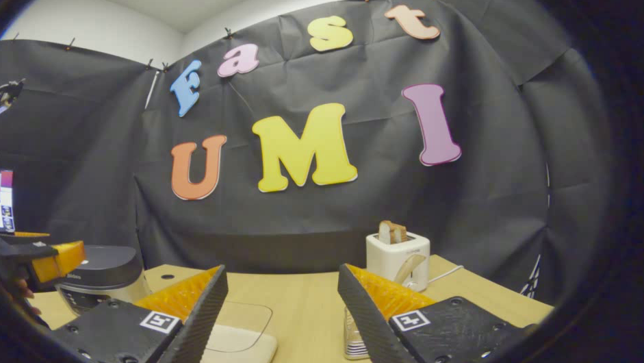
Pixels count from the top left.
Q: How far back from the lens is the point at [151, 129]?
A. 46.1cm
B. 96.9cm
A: B
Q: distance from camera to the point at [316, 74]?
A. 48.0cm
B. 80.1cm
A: B
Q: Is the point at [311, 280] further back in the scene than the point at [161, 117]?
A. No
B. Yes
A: A
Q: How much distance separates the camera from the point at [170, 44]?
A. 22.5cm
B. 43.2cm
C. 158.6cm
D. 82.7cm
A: C
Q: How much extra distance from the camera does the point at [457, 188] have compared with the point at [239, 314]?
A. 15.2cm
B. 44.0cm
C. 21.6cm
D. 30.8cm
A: C
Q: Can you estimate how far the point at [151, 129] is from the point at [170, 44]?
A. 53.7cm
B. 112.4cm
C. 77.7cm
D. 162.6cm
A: D
